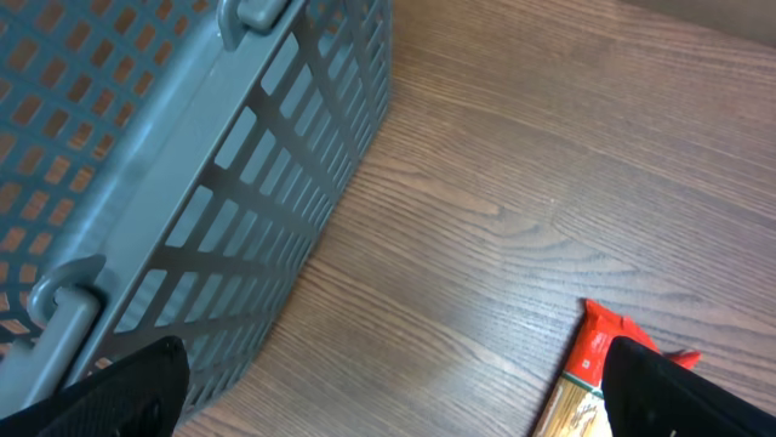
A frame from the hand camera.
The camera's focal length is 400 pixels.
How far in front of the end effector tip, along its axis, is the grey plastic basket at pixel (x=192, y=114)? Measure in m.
About 0.061 m.

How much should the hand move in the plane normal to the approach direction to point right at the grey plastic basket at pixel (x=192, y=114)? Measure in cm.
Left by 6.5 cm, then up by 4.6 cm.

